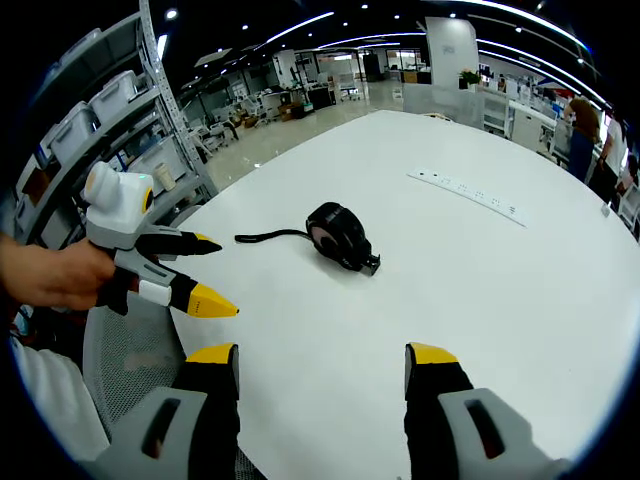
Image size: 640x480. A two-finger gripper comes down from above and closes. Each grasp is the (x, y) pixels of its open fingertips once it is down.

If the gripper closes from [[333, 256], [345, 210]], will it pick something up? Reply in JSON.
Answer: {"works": true}

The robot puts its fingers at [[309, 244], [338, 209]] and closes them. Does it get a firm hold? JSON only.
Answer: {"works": true}

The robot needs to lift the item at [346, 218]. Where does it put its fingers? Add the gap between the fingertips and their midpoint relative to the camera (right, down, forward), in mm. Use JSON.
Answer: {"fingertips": [[308, 241], [368, 222]], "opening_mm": 88, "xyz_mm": [21, -21, 292]}

